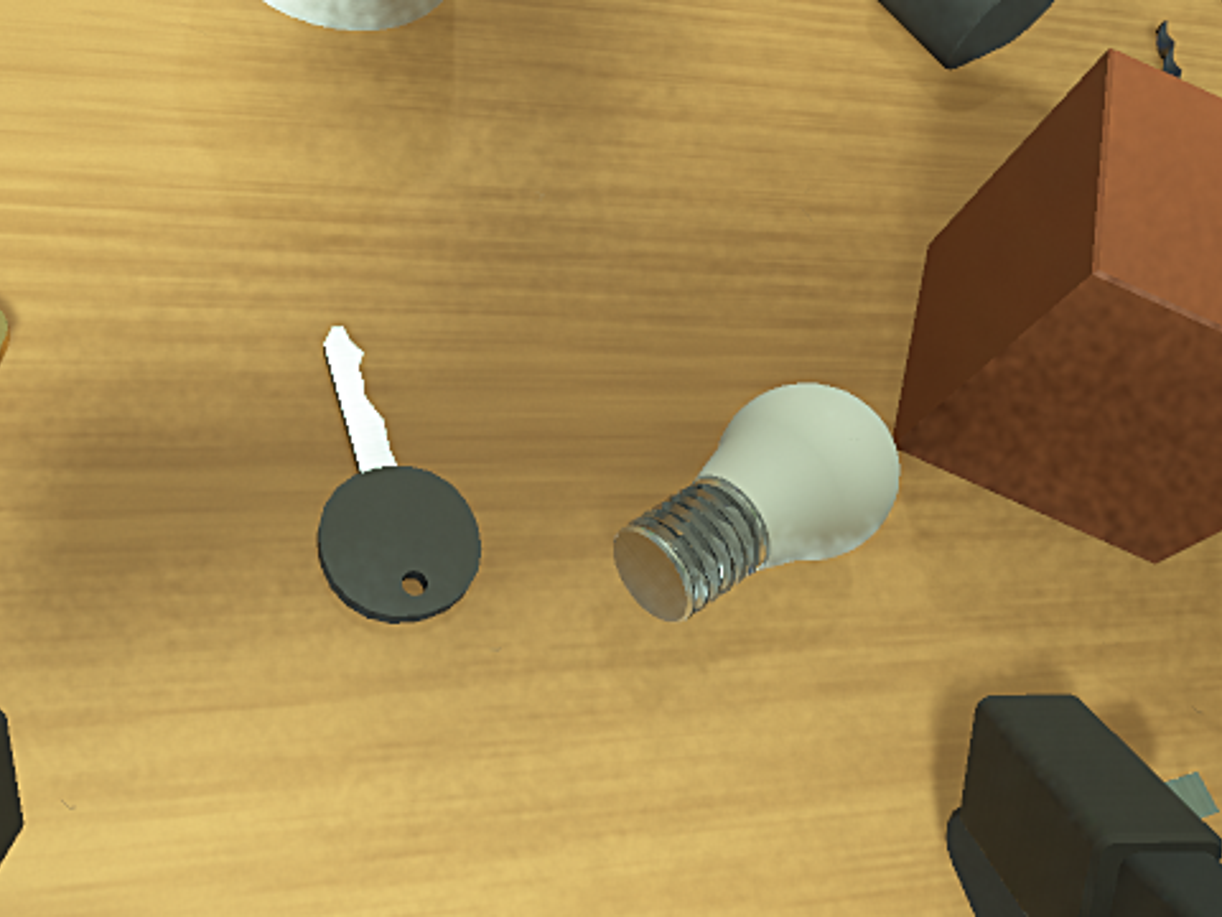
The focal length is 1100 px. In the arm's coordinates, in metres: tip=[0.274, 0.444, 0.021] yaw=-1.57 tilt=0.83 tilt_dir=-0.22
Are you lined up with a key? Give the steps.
Key: pixel (390, 518)
Going straight down, the gripper lands at: (406, 843)
Offset right in the image ~ -0.003 m
Offset up in the image ~ 0.048 m
Image right, in the arm's axes = (cos(yaw), sin(yaw)) = (cos(-1.57), sin(-1.57)) = (0.001, -1.000)
Image up, in the arm's axes = (-sin(yaw), cos(yaw)) = (1.000, 0.001)
Move = offset right * image right + offset up * image up = -0.003 * (0.001, -1.000) + 0.048 * (1.000, 0.001) = (0.048, 0.003) m
Target = tip + move = (0.274, 0.444) + (0.048, 0.003) = (0.322, 0.447) m
Distance to move = sqrt(0.048**2 + 0.003**2) = 0.048 m
Lined up (within 0.02 m)? 0.048 >= 0.02, so no
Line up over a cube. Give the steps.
Cube: pixel (1111, 317)
Going straight down, the gripper lands at: (406, 843)
Offset right in the image ~ 0.097 m
Offset up in the image ~ 0.070 m
Image right, in the arm's axes = (cos(yaw), sin(yaw)) = (cos(-1.57), sin(-1.57)) = (0.001, -1.000)
Image up, in the arm's axes = (-sin(yaw), cos(yaw)) = (1.000, 0.001)
Move = offset right * image right + offset up * image up = 0.097 * (0.001, -1.000) + 0.070 * (1.000, 0.001) = (0.070, -0.097) m
Target = tip + move = (0.274, 0.444) + (0.070, -0.097) = (0.344, 0.347) m
Distance to move = sqrt(0.070**2 + (-0.097)**2) = 0.120 m
Lined up before the move (within 0.02 m)? 0.120 >= 0.02, so no
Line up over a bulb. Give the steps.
Bulb: pixel (765, 500)
Going straight down, the gripper lands at: (406, 843)
Offset right in the image ~ 0.050 m
Offset up in the image ~ 0.047 m
Image right, in the arm's axes = (cos(yaw), sin(yaw)) = (cos(-1.57), sin(-1.57)) = (0.001, -1.000)
Image up, in the arm's axes = (-sin(yaw), cos(yaw)) = (1.000, 0.001)
Move = offset right * image right + offset up * image up = 0.050 * (0.001, -1.000) + 0.047 * (1.000, 0.001) = (0.047, -0.050) m
Target = tip + move = (0.274, 0.444) + (0.047, -0.050) = (0.321, 0.394) m
Distance to move = sqrt(0.047**2 + (-0.050)**2) = 0.069 m
Lined up before the move (within 0.02 m)? 0.069 >= 0.02, so no
